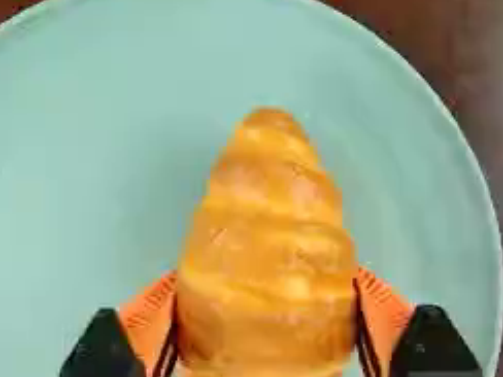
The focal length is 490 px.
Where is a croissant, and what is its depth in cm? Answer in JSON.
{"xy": [264, 303], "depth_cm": 15.3}
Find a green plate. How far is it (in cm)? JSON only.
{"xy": [34, 190], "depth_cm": 20.2}
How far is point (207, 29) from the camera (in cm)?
20.2
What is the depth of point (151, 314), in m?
0.159
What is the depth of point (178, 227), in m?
0.207
